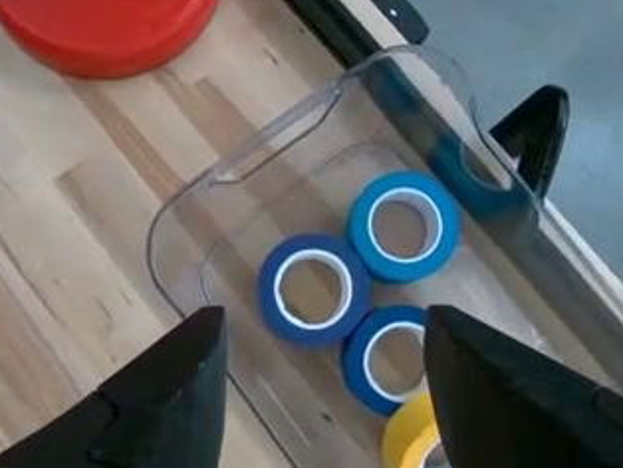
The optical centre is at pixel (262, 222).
<question>quick one: x, y, z of the dark blue roll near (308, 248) from the camera in inches? axes x right, y down, z forward.</question>
<answer>(0.8, 0.6, 13.9)</answer>
